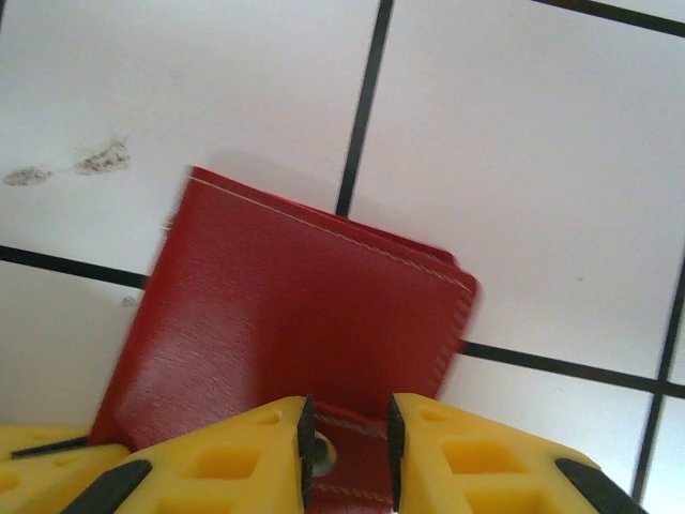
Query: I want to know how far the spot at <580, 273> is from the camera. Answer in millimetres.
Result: The camera sees the spot at <580, 273> at a depth of 118 mm.
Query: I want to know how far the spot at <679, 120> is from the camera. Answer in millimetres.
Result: The camera sees the spot at <679, 120> at a depth of 119 mm.
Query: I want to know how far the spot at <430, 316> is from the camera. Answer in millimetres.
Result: The camera sees the spot at <430, 316> at a depth of 103 mm.
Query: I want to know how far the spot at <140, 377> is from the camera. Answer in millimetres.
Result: The camera sees the spot at <140, 377> at a depth of 102 mm.
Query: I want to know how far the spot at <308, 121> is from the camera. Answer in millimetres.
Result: The camera sees the spot at <308, 121> at a depth of 114 mm.
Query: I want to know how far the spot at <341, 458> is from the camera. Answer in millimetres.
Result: The camera sees the spot at <341, 458> at a depth of 101 mm.
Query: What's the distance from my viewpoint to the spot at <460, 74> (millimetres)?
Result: The distance between the lens and the spot at <460, 74> is 116 mm.
